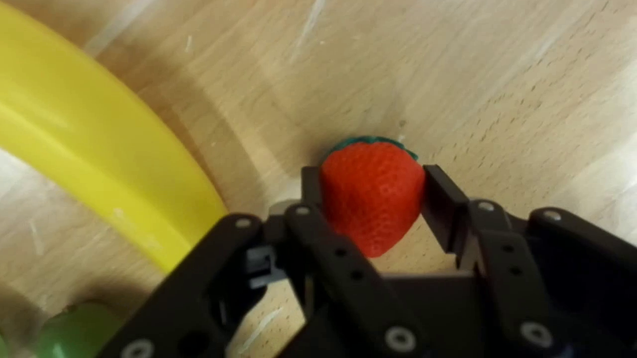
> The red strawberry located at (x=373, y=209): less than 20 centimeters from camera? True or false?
true
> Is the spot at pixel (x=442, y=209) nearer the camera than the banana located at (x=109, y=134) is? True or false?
false
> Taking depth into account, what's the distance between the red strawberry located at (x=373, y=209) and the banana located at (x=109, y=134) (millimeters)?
97 millimeters
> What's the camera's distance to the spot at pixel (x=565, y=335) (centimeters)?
Estimated at 6.8 centimeters.
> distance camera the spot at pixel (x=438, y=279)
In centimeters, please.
Somewhere near 9.2 centimeters.
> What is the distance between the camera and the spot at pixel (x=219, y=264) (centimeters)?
Close to 9.6 centimeters.
